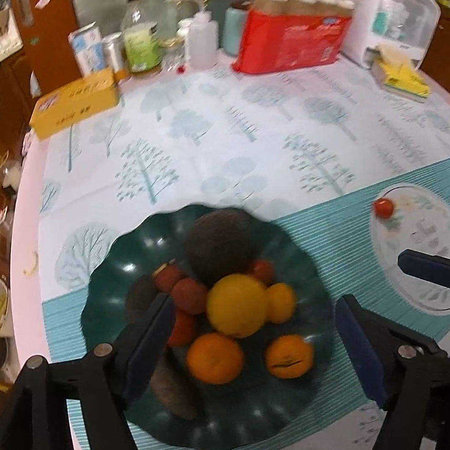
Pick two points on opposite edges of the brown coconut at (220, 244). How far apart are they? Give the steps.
Physical size ~ 6.7 cm
Edge pixels: (186, 260), (252, 231)
Apparent size = sqrt((252 - 186)**2 + (260 - 231)**2) = 72 px
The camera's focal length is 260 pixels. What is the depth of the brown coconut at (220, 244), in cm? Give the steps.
Distance = focal length * physical size / apparent size = 260 * 6.7 / 72 = 24.2 cm
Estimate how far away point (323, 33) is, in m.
0.422
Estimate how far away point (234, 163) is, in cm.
33.8
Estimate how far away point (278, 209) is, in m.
0.307
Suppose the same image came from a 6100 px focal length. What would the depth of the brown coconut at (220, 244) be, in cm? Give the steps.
Distance = focal length * physical size / apparent size = 6100 * 6.7 / 72 = 567.6 cm
